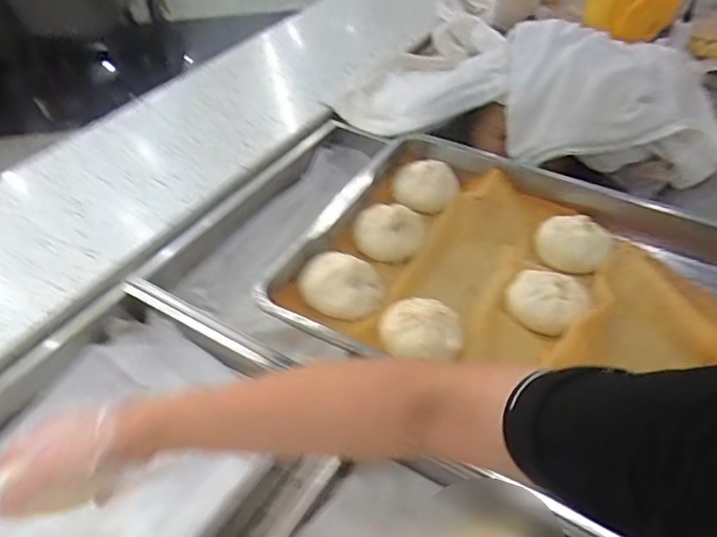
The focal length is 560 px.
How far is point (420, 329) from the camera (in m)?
0.590
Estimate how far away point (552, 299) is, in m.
0.620
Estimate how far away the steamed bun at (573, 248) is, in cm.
70.7
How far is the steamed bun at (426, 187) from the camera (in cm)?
78.2
